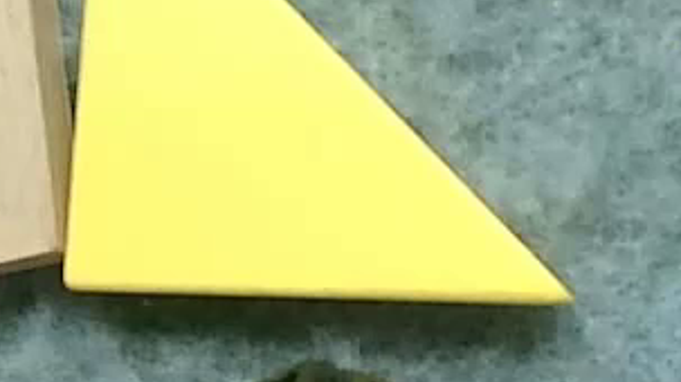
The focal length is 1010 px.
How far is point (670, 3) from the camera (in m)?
0.137
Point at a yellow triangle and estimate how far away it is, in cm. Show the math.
Location: (239, 165)
Edge pixels: (102, 289), (340, 57)
Size in the image = √((340 - 102)² + (289 - 57)²) = 332 px
Real size ≈ 4.4 cm
Depth = focal length · real size / size in the image = 1010 · 4.4 / 332 = 13.4 cm
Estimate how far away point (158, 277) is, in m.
0.133
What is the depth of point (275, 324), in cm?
14.0
